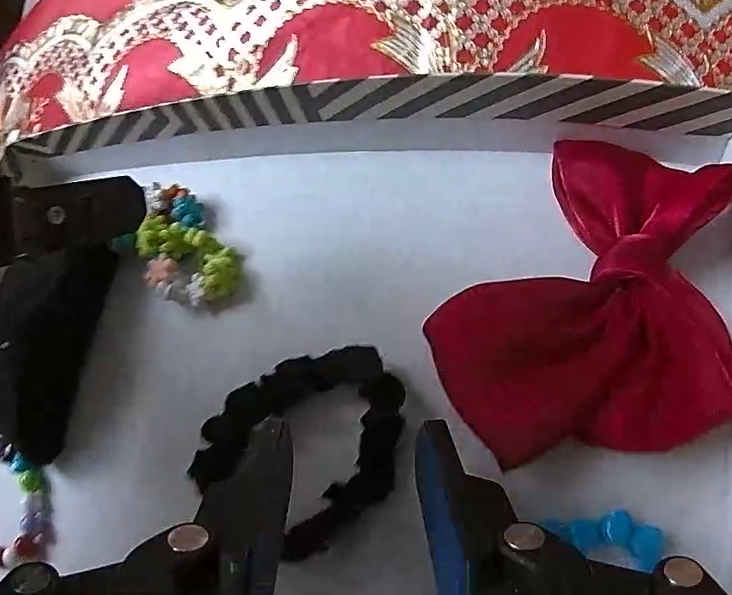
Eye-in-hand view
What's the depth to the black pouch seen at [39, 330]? About 17.9cm
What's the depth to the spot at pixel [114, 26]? About 26.7cm
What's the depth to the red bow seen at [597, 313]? About 12.6cm
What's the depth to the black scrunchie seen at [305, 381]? About 15.7cm
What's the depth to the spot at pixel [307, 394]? About 16.0cm
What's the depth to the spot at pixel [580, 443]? About 13.4cm
